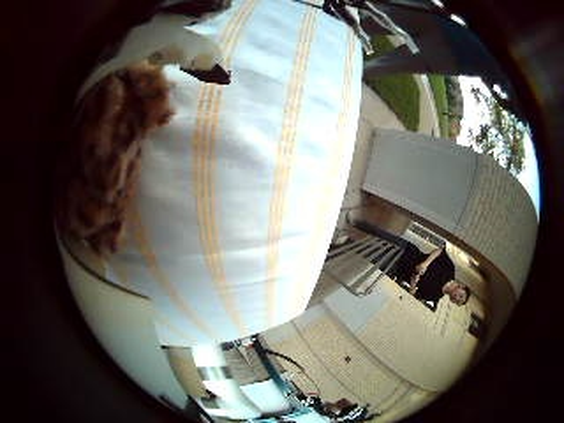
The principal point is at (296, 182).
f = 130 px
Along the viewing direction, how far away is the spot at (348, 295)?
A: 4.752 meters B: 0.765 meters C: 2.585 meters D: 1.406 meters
C
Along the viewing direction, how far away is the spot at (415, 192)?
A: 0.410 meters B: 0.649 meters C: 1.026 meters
C
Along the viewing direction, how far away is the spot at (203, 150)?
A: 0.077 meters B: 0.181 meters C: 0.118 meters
A
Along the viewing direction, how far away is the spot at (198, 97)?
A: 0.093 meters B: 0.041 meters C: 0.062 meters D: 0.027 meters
C
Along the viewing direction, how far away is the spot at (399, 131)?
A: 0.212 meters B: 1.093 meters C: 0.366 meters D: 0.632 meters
B
